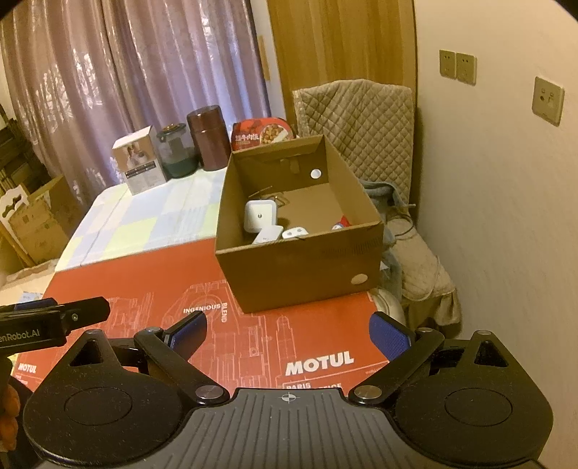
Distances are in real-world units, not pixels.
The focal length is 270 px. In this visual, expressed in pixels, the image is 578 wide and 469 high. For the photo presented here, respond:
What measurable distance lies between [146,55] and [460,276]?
1948 mm

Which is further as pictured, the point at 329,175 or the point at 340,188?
the point at 329,175

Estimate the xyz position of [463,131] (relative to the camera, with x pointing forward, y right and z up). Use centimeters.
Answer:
(63.6, 53.3, 35.8)

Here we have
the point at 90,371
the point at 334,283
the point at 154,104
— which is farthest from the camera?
the point at 154,104

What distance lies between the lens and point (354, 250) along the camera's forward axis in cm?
33.8

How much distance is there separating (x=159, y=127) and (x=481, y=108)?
166.8 cm

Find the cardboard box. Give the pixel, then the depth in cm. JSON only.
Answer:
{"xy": [300, 274], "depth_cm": 35.6}

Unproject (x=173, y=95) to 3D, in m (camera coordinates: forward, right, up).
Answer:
(1.365, -0.706, 0.953)

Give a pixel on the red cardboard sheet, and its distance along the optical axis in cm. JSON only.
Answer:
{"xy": [181, 274], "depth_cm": 49.3}

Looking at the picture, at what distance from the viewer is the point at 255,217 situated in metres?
0.516

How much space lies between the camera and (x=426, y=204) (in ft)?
3.229

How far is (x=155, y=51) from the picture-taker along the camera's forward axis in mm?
1144

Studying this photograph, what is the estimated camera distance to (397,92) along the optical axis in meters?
0.736

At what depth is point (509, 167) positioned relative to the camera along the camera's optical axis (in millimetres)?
492

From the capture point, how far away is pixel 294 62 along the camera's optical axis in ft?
2.294

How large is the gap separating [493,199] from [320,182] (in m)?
0.502

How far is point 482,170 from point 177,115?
64.24 inches

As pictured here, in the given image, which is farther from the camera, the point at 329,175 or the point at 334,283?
the point at 329,175

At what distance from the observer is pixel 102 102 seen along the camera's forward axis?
1252 mm
